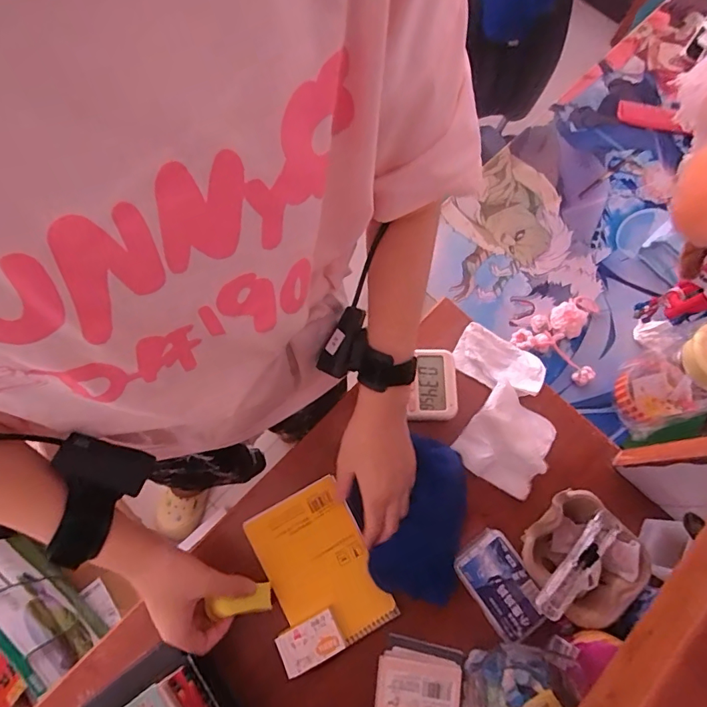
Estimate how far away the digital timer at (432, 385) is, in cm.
52.0
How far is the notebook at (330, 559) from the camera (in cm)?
46.3
